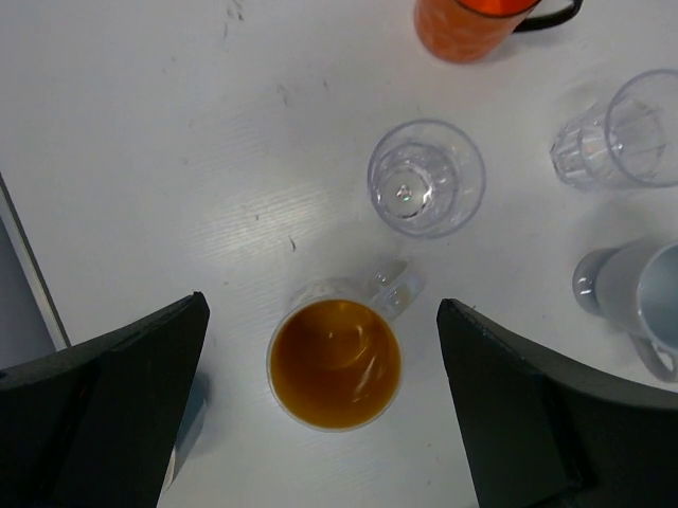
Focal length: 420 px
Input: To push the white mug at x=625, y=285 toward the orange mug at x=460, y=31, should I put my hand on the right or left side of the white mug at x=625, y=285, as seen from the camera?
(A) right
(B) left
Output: A
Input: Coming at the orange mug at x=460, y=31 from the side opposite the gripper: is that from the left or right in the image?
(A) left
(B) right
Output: B
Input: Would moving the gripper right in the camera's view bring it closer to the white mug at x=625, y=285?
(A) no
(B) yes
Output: B
